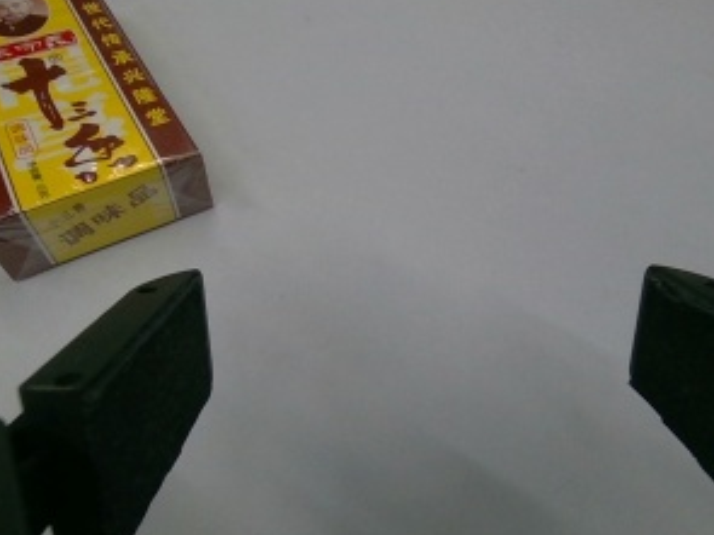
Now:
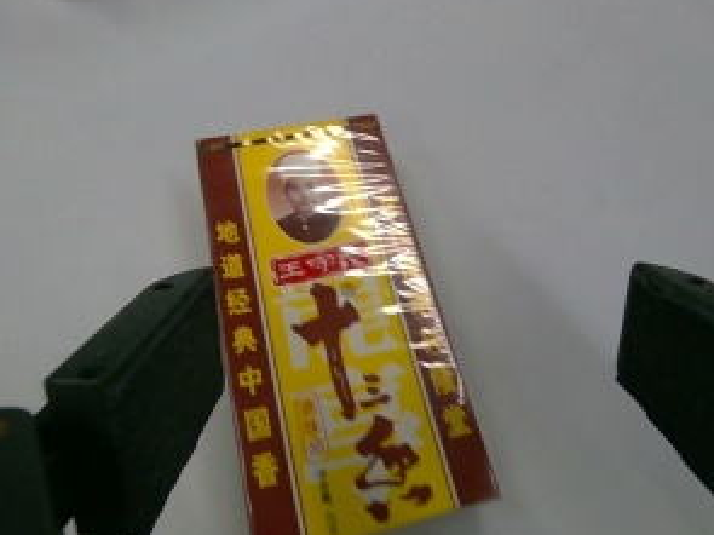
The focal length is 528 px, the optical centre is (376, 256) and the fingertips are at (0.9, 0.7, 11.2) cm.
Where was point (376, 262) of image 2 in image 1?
[81, 40]
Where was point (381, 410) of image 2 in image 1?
[87, 120]
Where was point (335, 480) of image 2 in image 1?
[44, 165]
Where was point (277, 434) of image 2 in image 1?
out of view
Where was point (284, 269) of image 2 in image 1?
out of view
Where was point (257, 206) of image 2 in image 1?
out of view
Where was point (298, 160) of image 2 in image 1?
out of view
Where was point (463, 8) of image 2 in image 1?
out of view
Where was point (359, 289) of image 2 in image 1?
[65, 56]
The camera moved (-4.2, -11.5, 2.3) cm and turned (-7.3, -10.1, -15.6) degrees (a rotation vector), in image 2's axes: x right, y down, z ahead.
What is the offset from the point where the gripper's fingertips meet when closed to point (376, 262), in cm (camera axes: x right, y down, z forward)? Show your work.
Match in image 1: (81, 40)
Lens distortion: small
Without the rotation = (81, 40) rotated by (7.3, 10.1, 15.6) degrees = (252, -85)
Parallax in y = -85 − 262 = -347 px
Pixels from centre = -85 − 256 = -341 px
Depth = (focal length × move down − pixels from centre × move ahead) / parallax = (528 × (-11.5) − (-341) × 2.3) / (-347) = (-6072 − (-784.3)) / (-347) = -5287.7 / (-347) = 15.2 cm
Right of the camera = (x − centre x) × depth / focal length = (376 − 376) × 15.2 / 528 = 0.0 cm
Down from the camera = (y − centre y) × depth / focal length = (262 − 256) × 15.2 / 528 = 0.2 cm
Offset = (right, down, depth) − fingertips = (0.0, 0.2, 15.2) − (0.9, 0.7, 11.2) = (-0.9, -0.5, 4.0) cm
If I closed now, would that point be between the fingertips? no
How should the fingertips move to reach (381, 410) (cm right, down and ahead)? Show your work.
Match in image 1: (87, 120)
Lens distortion: small
Without the rotation = (87, 120) rotated by (7.3, 10.1, 15.6) degrees = (240, -2)
Parallax in y = -2 − 410 = -412 px
Pixels from centre = -2 − 256 = -258 px
Depth = (focal length × move down − pixels from centre × move ahead) / parallax = (528 × (-11.5) − (-258) × 2.3) / (-412) = (-6072 − (-593.4)) / (-412) = -5478.6 / (-412) = 13.3 cm
Right of the camera = (x − centre x) × depth / focal length = (381 − 376) × 13.3 / 528 = 0.1 cm
Down from the camera = (y − centre y) × depth / focal length = (410 − 256) × 13.3 / 528 = 3.9 cm
Offset = (right, down, depth) − fingertips = (0.1, 3.9, 13.3) − (0.9, 0.7, 11.2) = (-0.8, 3.2, 2.1) cm
If I closed now, would that point be between the fingertips? no
